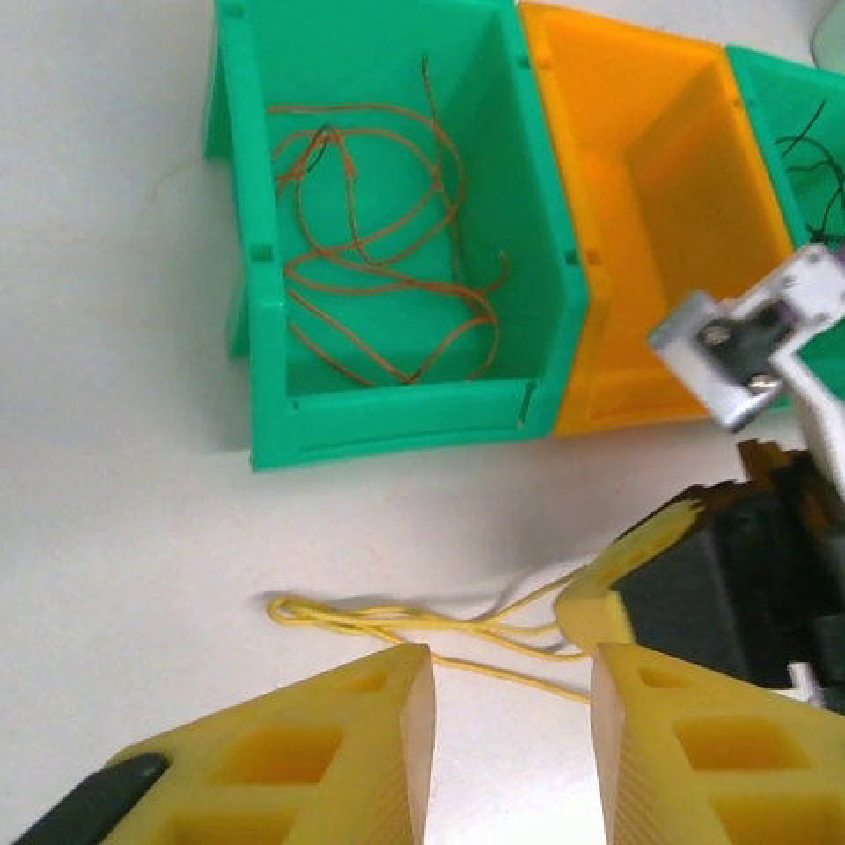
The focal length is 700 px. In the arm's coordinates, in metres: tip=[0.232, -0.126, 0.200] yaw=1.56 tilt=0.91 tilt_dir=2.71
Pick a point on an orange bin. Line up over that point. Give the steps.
Orange bin: at (643, 212)
Where the gripper would land: (279, 679)
Error right in the image: about 0.172 m
Error up in the image: about 0.245 m
Image right, in the arm's axes = (cos(yaw), sin(yaw)) = (cos(1.56), sin(1.56)) = (0.011, 1.000)
Image up, in the arm's axes = (-sin(yaw), cos(yaw)) = (-1.000, 0.011)
Move = error right * image right + error up * image up = 0.172 * (0.011, 1.000) + 0.245 * (-1.000, 0.011) = (-0.243, 0.175) m
Target = tip + move = (0.232, -0.126) + (-0.243, 0.175) = (-0.011, 0.049) m
Length of the move = sqrt((-0.243)^2 + 0.175^2) = 0.299 m
Lined up already (within 0.02 m)? 0.299 >= 0.02, so no
